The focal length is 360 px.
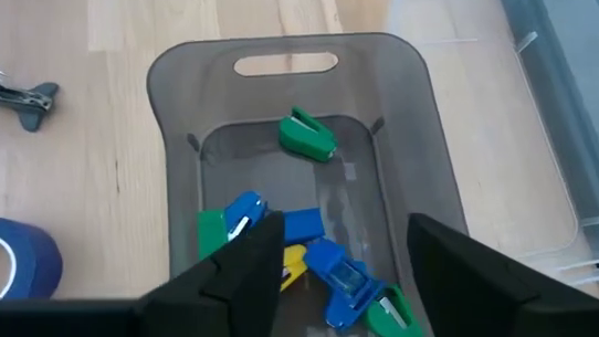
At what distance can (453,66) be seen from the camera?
27.8 centimetres

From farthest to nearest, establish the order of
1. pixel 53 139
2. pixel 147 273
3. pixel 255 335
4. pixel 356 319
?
pixel 53 139
pixel 147 273
pixel 356 319
pixel 255 335

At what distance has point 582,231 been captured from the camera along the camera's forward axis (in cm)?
24.4

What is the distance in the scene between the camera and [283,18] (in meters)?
0.281

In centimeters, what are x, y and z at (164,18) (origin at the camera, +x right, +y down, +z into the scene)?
(-10.2, -11.3, 27.4)

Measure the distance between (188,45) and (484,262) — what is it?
0.158 meters

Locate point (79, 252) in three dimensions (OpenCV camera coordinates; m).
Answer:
(-0.134, 0.051, 0.223)

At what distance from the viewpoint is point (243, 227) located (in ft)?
0.695

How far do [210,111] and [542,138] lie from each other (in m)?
0.244

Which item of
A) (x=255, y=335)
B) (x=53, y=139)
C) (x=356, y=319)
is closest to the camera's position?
(x=255, y=335)

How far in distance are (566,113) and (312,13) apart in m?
0.210

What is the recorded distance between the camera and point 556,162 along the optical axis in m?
0.258

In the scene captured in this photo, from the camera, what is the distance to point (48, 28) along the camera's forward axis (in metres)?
0.265

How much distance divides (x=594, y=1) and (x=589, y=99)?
0.069 metres

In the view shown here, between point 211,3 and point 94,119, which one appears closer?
point 94,119

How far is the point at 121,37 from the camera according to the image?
26.7 centimetres

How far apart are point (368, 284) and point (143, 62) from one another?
8.53 inches

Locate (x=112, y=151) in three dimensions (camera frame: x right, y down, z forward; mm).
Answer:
(-124, -11, 243)

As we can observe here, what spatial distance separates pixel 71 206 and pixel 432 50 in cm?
28.1

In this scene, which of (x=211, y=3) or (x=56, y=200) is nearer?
(x=56, y=200)

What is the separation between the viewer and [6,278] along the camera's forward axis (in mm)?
216

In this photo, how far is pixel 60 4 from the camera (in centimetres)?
27.2

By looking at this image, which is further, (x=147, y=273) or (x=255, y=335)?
(x=147, y=273)
